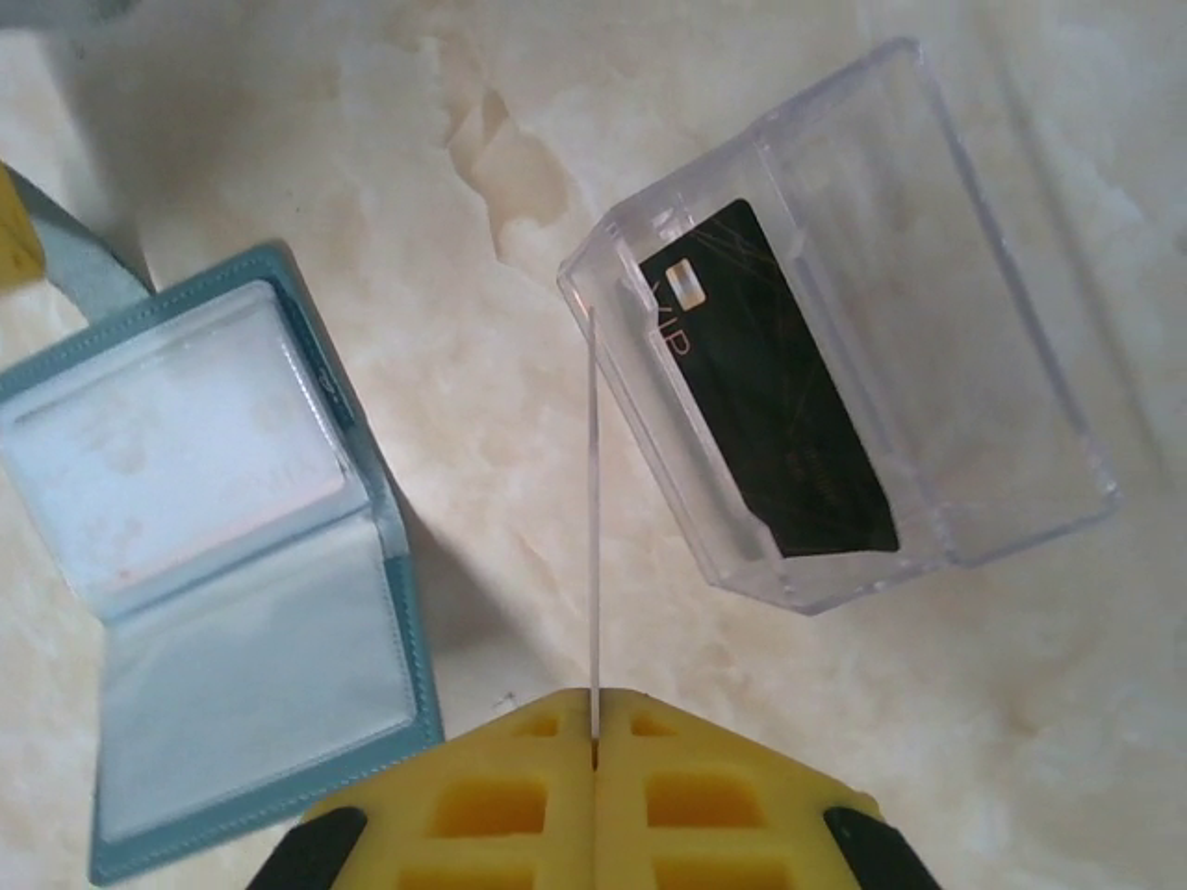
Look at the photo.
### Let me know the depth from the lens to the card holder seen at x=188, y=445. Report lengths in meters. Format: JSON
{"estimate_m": 0.208}

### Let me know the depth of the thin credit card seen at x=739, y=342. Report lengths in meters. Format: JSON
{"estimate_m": 0.170}

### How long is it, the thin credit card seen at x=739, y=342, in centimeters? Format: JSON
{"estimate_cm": 8.5}

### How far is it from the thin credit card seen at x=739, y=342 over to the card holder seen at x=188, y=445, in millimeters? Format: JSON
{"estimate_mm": 157}

